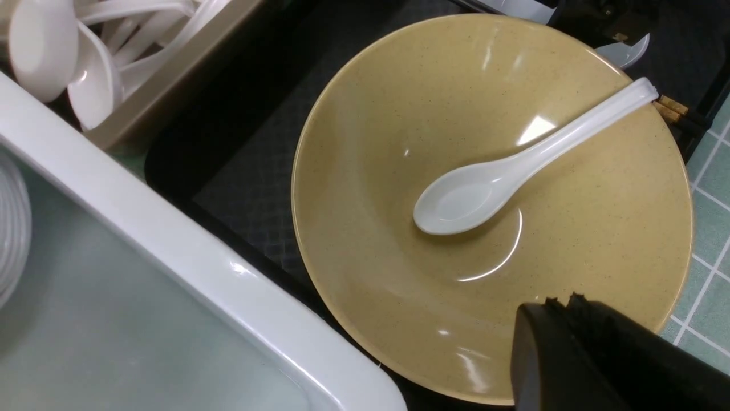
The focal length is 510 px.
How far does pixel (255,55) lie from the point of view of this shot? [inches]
About 15.3 inches.
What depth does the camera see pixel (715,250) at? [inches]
Pixel (715,250) sits about 14.4 inches away.
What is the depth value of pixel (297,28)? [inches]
Somewhere near 15.7 inches.
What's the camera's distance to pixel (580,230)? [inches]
Around 12.7 inches.
